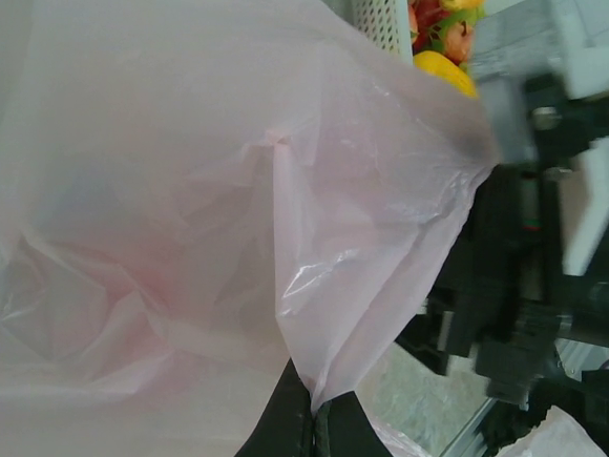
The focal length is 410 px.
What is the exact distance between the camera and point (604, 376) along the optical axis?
44.3 centimetres

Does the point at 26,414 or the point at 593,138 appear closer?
the point at 593,138

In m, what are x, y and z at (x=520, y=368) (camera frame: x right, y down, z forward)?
(0.077, 0.050, 0.145)

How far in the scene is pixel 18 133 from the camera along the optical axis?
0.262 metres

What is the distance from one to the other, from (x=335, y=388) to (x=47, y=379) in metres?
0.242

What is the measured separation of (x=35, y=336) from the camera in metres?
0.247

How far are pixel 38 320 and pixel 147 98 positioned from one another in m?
0.160

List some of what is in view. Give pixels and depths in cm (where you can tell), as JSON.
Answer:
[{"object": "pink film", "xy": [183, 184]}, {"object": "basket", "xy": [382, 12], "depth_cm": 38.1}]

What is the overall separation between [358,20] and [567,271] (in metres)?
0.391

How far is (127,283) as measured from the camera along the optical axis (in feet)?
0.903

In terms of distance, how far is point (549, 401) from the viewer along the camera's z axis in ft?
1.572

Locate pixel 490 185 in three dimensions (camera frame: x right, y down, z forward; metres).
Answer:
(0.072, -0.017, 0.158)

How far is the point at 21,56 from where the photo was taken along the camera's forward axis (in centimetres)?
27.1

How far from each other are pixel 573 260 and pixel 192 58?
0.842ft

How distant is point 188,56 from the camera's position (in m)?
0.284

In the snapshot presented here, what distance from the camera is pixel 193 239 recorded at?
0.280 metres

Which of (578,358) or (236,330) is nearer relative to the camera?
(236,330)

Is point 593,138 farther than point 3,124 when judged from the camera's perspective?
No
